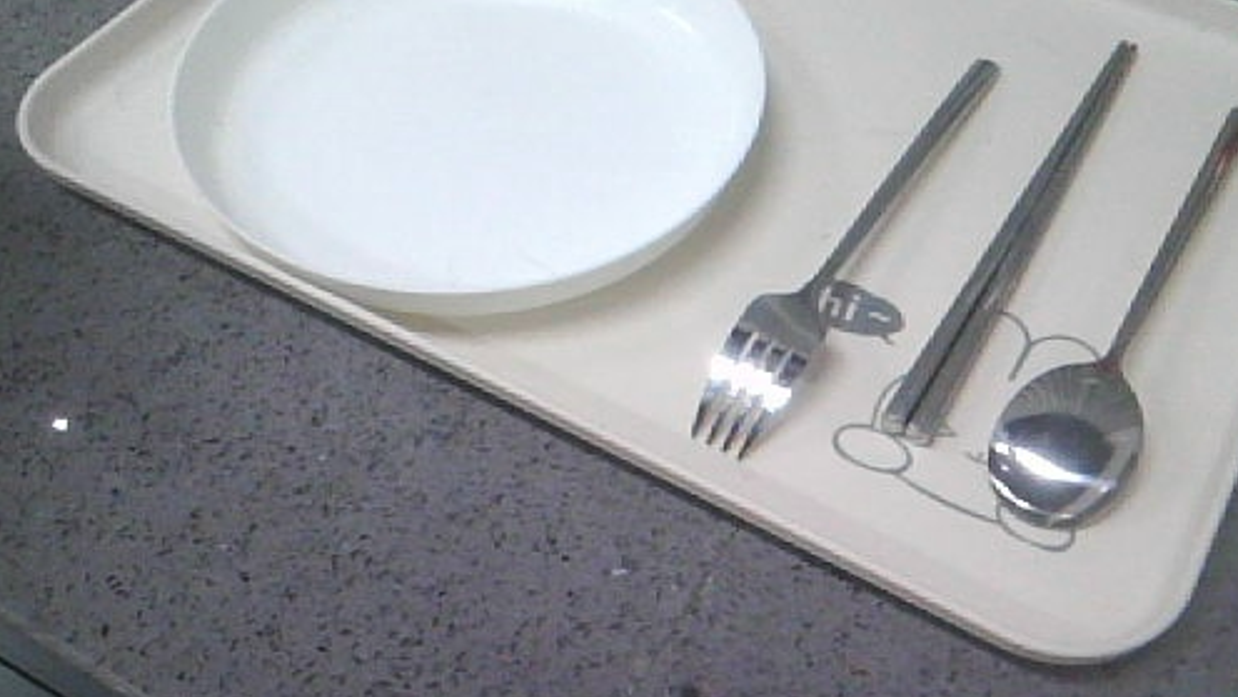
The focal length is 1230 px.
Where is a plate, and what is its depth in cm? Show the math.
Position in the image: (458, 113)
Endpoints: (173, 113), (760, 113)
Apparent span = 760 − 173 = 587 px
Real span ≈ 18.1 cm
Distance from the camera = focal length × real span / apparent span = 1230 × 18.1 / 587 = 37.9 cm
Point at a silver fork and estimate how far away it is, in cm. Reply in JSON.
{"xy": [757, 368], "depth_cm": 34.8}
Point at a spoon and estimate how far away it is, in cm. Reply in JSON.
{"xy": [1067, 438], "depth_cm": 32.7}
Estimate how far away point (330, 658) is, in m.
0.301
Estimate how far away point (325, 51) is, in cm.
41.9
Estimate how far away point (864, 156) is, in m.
0.397
